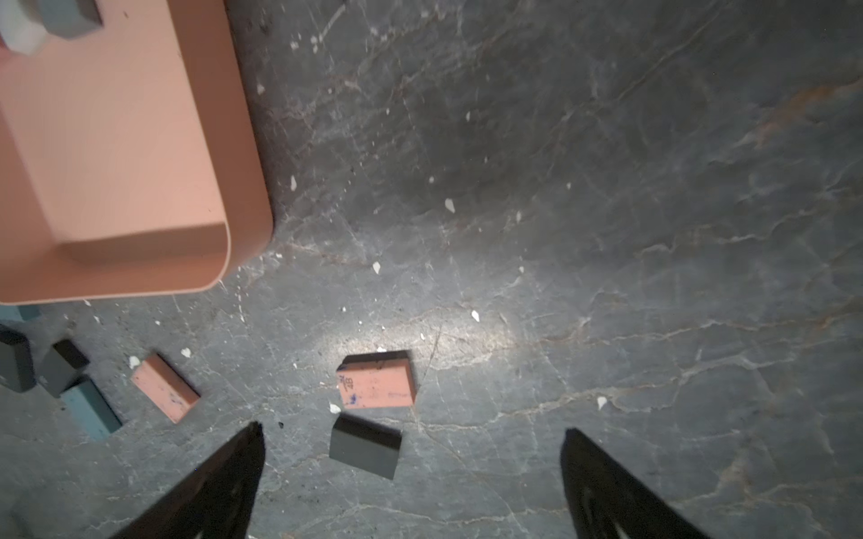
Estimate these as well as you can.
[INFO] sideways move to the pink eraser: 2.5 cm left
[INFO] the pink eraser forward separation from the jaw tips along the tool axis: 6.9 cm
